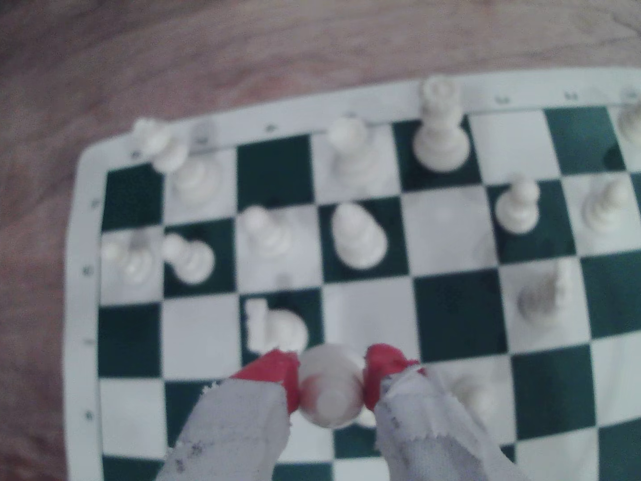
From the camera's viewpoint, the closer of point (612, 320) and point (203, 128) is point (612, 320).
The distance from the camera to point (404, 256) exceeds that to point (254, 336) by thirty-six millimetres.
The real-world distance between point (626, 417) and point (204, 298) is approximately one hundred ninety-five millimetres.
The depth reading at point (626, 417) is one hundred eighty-six millimetres.
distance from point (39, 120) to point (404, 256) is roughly two hundred forty-four millimetres
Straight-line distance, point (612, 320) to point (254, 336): one hundred forty-eight millimetres.
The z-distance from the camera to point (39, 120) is three hundred four millimetres.
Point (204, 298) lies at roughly two hundred forty millimetres from the camera.
